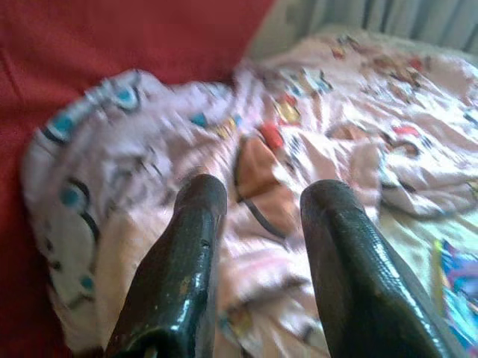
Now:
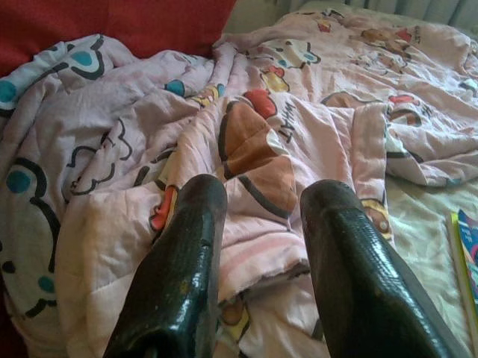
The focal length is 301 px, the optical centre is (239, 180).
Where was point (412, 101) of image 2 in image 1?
[414, 132]
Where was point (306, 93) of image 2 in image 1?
[315, 122]
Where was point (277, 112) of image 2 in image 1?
[285, 145]
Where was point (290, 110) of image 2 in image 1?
[296, 143]
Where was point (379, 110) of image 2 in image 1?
[375, 146]
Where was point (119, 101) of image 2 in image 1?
[151, 132]
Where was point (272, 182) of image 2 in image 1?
[275, 208]
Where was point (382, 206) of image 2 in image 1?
hidden
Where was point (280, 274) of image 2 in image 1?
[277, 287]
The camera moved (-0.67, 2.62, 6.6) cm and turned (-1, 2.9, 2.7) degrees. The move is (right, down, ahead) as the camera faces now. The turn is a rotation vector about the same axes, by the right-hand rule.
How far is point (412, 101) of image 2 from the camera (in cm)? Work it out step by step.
Match in image 1: (414, 132)
Lens distortion: small
With the camera's turn undone = (414, 132) rotated by (1, -2.9, -2.7) degrees = (392, 120)
Disparity in x = 392 − 412 = -20 px
Pixels from centre = 392 − 239 = 153 px
Depth = (focal length × move right − pixels from centre × move ahead) / disparity = (301 × (-0.67) − 153 × 6.6) / (-20) = (-201.67 − 1009.8) / (-20) = -1211.47 / (-20) = 60.6 cm
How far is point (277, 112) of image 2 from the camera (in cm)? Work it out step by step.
Match in image 1: (285, 145)
Lens distortion: small
With the camera's turn undone = (285, 145) rotated by (1, -2.9, -2.7) degrees = (268, 138)
Disparity in y = 138 − 112 = 26 px
Pixels from centre = 138 − 180 = -42 px
Depth = (focal length × move down − pixels from centre × move ahead) / disparity = (301 × 2.62 − (-42) × 6.6) / 26 = (788.62 − (-277.2)) / 26 = 1065.82 / 26 = 41.0 cm
